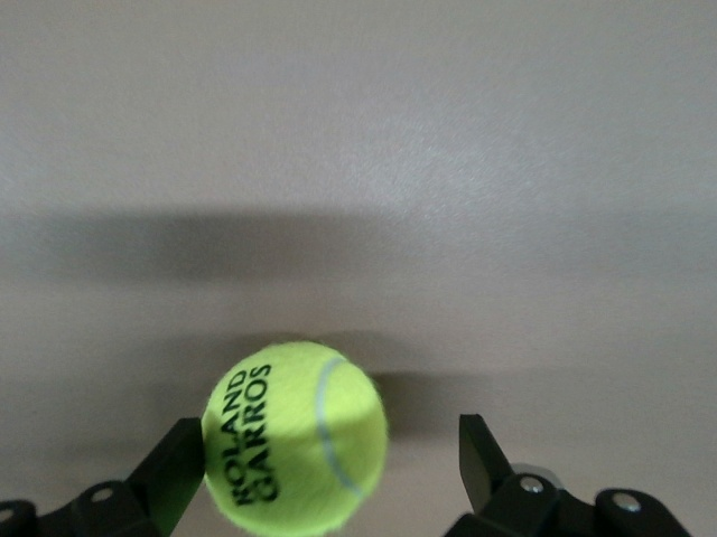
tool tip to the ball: 3.3 centimetres
